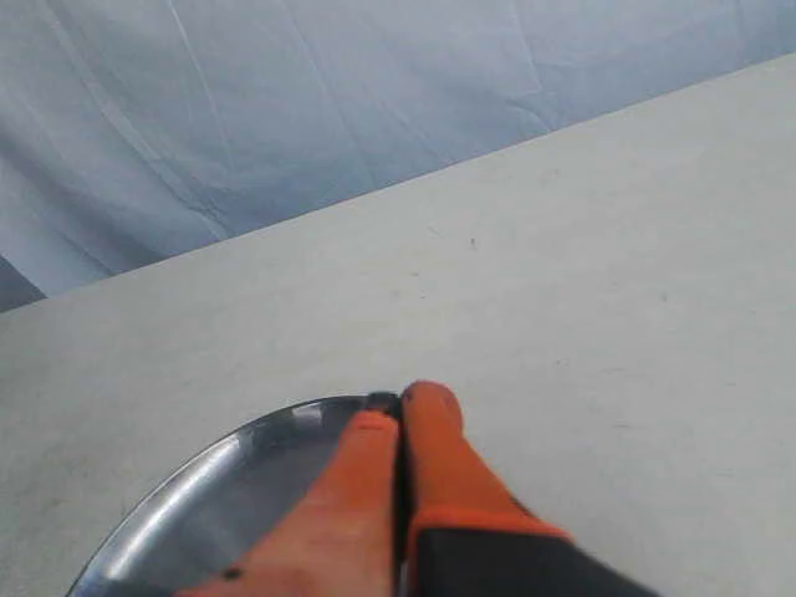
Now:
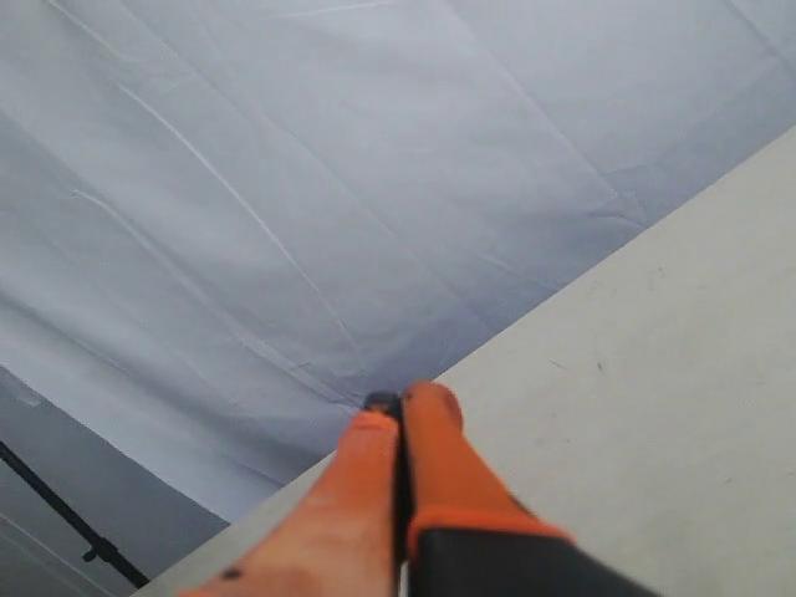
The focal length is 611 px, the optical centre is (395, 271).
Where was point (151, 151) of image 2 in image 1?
out of view
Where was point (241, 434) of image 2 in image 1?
[80, 213]
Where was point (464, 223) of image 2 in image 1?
[385, 65]
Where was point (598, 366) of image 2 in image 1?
[472, 242]
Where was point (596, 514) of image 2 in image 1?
[429, 366]
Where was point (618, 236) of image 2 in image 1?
[525, 132]
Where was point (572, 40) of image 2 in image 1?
out of view
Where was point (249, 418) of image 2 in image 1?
[93, 198]
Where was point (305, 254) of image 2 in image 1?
[203, 37]
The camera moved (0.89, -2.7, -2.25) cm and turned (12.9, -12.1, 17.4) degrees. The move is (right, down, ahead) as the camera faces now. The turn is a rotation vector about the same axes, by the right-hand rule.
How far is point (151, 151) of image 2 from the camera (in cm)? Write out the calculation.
In image 1: out of view, so can't triangulate
Depth by eye ≈ 83.2 cm
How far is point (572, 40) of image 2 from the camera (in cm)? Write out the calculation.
In image 1: out of view, so can't triangulate
Depth by eye ≈ 70.7 cm
